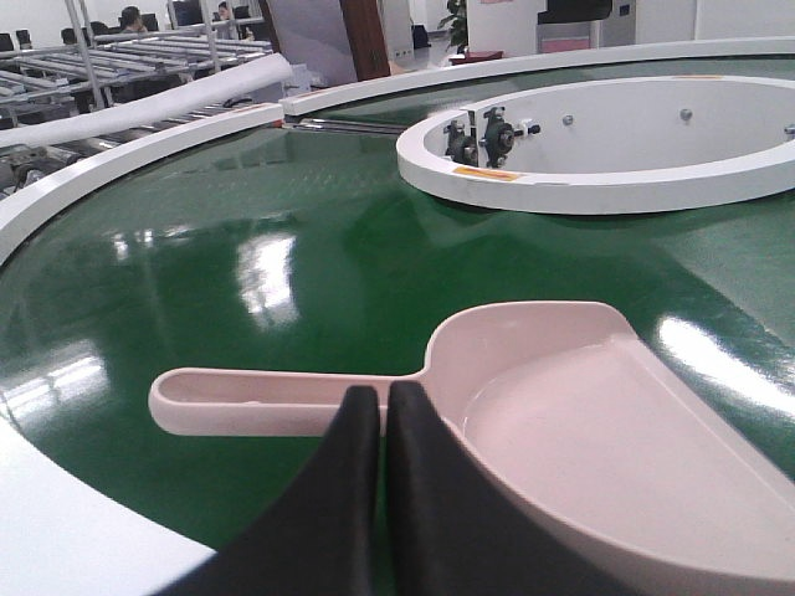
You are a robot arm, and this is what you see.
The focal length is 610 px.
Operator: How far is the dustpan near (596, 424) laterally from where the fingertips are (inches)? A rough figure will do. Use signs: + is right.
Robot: 5
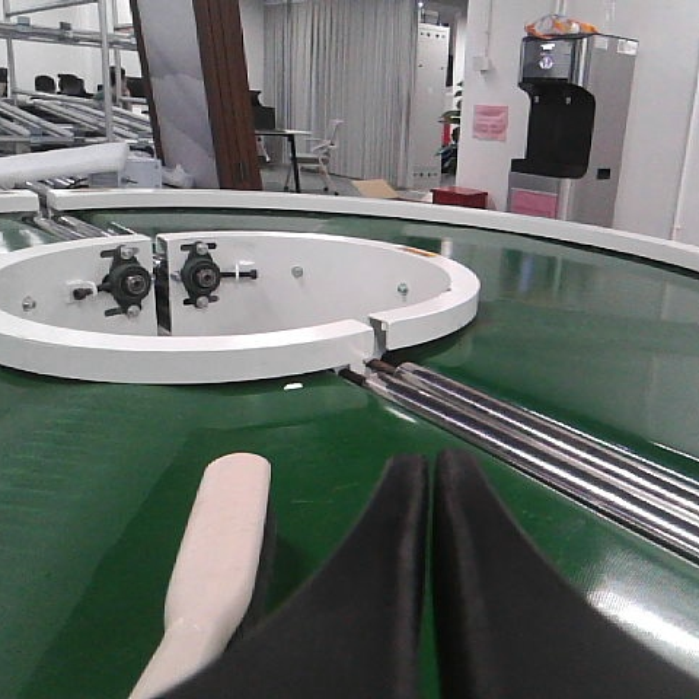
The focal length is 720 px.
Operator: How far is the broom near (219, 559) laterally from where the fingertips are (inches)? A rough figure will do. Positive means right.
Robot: -4
